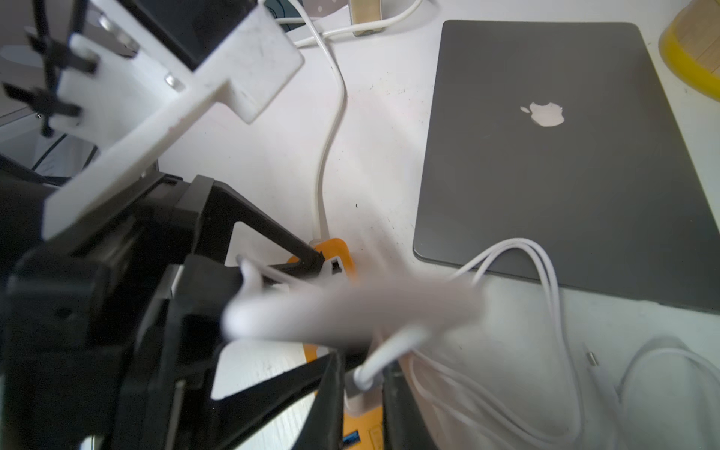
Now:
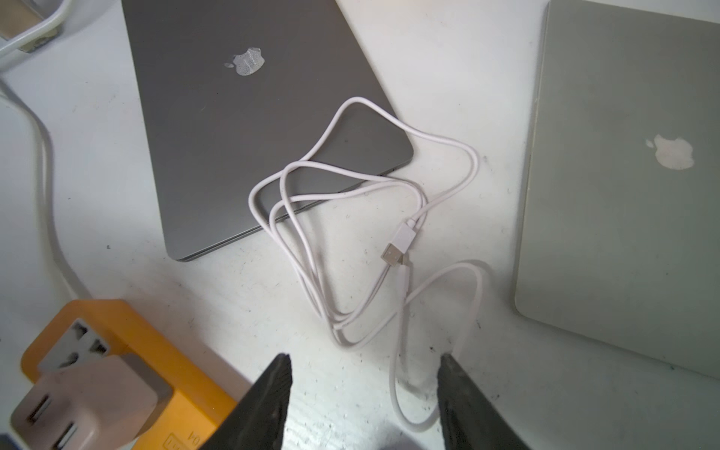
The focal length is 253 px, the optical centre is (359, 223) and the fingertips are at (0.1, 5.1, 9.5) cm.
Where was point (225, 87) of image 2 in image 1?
[510, 129]
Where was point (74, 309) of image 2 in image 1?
[336, 246]
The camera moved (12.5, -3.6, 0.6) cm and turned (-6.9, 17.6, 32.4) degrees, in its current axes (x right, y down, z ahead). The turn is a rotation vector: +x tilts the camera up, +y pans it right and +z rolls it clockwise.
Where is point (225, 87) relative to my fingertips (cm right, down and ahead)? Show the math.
In image 1: (510, 129)
Lens distortion: small
Without the rotation = (510, 129) rotated by (6.9, -17.6, -32.4) degrees = (352, 59)
Parallax in x = 352 − 225 = 127 px
Pixels from centre = 352 − 359 = -7 px
Depth = (focal length × move right − pixels from centre × move ahead) / parallax = (253 × 12.5 − (-7) × 0.6) / 127 = (3162.5 − (-4.2)) / 127 = 3166.7 / 127 = 24.9 cm
Right of the camera ≈ -13.2 cm
Down from the camera ≈ -12.5 cm
From the fingertips = (right, down, depth) − fingertips = (-13.2, -12.5, 24.9) − (0.1, 5.1, 9.5) = (-13.3, -17.6, 15.4) cm
Between the fingers? no
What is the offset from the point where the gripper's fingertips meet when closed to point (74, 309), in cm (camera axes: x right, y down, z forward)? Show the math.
In image 1: (336, 246)
Lens distortion: small
Without the rotation = (336, 246) rotated by (6.9, -17.6, -32.4) degrees = (266, 249)
Parallax in x = 266 − 74 = 192 px
Pixels from centre = 266 − 359 = -93 px
Depth = (focal length × move right − pixels from centre × move ahead) / parallax = (253 × 12.5 − (-93) × 0.6) / 192 = (3162.5 − (-55.8)) / 192 = 3218.3 / 192 = 16.8 cm
Right of the camera ≈ -19.1 cm
Down from the camera ≈ 5.4 cm
From the fingertips = (right, down, depth) − fingertips = (-19.1, 5.4, 16.8) − (0.1, 5.1, 9.5) = (-19.2, 0.3, 7.3) cm
Between the fingers? no
